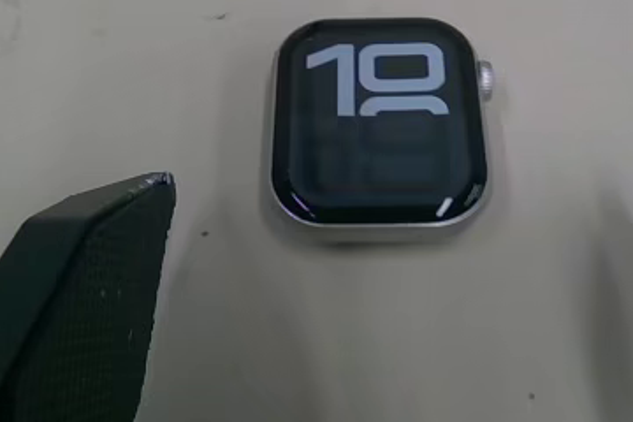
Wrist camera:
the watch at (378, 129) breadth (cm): 3.4
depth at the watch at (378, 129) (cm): 10.7
